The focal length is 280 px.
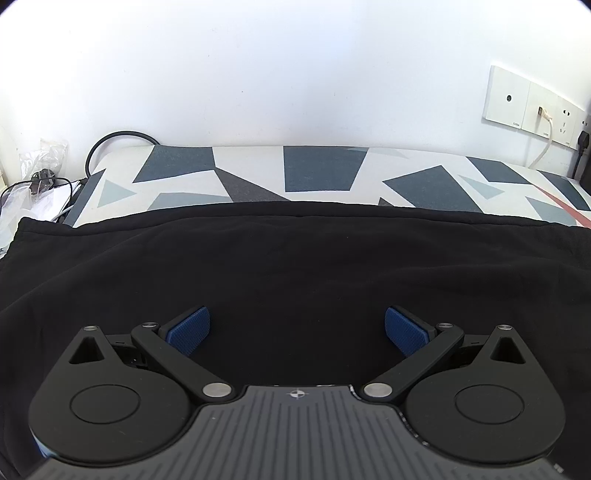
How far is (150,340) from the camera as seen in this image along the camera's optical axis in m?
0.082

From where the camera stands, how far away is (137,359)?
83mm

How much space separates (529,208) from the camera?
249 millimetres

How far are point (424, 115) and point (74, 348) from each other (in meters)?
0.415

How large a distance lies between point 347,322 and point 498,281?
0.118 meters

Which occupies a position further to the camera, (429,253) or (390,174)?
(390,174)

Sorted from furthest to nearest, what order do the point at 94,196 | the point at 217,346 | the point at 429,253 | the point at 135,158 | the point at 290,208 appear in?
1. the point at 135,158
2. the point at 94,196
3. the point at 290,208
4. the point at 429,253
5. the point at 217,346

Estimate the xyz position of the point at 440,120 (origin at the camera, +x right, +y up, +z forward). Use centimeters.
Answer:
(20.1, 17.3, 32.0)

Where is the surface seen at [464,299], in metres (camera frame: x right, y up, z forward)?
(0.108, -0.035, 0.150)

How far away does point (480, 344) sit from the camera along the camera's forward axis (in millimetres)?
81

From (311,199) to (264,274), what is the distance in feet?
0.340

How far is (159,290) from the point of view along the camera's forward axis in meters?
0.160

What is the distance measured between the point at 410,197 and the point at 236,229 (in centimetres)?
16.9

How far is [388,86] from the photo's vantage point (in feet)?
0.971

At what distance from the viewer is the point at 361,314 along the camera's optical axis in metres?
0.148

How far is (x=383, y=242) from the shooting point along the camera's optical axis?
0.616 feet

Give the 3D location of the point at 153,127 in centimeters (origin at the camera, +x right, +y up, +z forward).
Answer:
(-19.9, 16.2, 32.2)

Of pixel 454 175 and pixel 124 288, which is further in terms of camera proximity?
pixel 454 175

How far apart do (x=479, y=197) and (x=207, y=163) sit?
321 millimetres

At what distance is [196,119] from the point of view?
32.0 cm

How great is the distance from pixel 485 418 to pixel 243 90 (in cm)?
36.3

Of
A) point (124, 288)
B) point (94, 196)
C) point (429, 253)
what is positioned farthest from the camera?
point (94, 196)

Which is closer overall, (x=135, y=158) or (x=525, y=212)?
(x=525, y=212)
